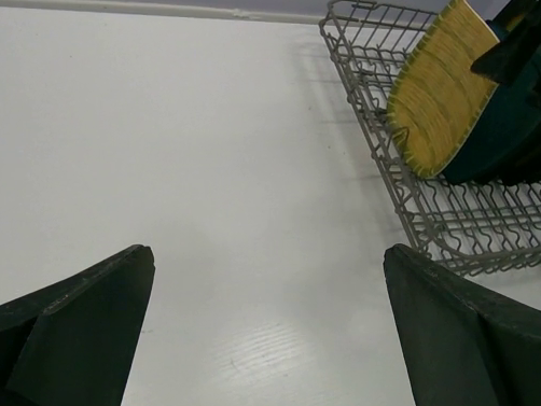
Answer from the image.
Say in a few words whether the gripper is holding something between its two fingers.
No, nothing is held
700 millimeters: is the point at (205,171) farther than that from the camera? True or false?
false
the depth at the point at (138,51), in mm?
The depth is 580 millimeters.
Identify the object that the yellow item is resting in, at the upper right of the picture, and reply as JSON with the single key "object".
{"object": "wire rack"}
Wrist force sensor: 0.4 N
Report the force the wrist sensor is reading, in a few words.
0.4 N
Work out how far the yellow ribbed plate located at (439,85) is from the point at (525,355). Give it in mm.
Approximately 521 millimeters.
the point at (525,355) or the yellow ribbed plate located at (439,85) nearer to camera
The point at (525,355) is nearer the lens.
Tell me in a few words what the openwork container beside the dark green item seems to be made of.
Metal wire
